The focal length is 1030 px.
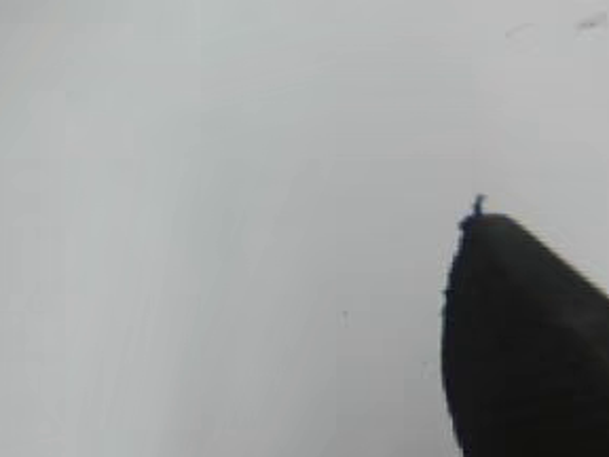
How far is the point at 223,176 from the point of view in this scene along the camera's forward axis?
0.359 metres

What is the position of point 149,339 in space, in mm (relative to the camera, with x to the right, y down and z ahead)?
(-50, 35, 336)

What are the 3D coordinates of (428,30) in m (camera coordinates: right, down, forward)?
(0.046, -0.073, 0.383)

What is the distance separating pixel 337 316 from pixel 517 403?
0.236 m

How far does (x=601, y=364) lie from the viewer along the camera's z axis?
91 millimetres

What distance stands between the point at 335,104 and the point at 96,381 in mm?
126

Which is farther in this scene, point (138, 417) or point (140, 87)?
point (140, 87)

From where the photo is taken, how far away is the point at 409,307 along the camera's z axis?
34.1 centimetres

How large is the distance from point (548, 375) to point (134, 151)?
280mm

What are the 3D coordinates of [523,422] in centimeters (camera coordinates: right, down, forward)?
(2.0, 1.8, 10.3)

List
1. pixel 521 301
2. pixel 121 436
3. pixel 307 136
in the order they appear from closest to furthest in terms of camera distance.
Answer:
1. pixel 521 301
2. pixel 121 436
3. pixel 307 136

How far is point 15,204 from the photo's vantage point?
35.4 cm

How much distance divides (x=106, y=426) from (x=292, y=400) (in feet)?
0.188

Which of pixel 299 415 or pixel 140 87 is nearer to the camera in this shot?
pixel 299 415

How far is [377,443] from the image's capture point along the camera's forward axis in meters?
0.325

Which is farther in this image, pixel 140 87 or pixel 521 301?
pixel 140 87

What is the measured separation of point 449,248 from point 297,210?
0.051 m

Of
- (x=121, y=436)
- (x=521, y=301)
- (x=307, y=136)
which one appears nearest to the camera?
(x=521, y=301)

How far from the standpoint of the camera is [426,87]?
1.225ft

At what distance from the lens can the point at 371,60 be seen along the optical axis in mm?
378

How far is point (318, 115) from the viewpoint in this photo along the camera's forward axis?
36.9 cm

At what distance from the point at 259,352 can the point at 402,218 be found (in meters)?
0.066

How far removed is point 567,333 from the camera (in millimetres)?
96
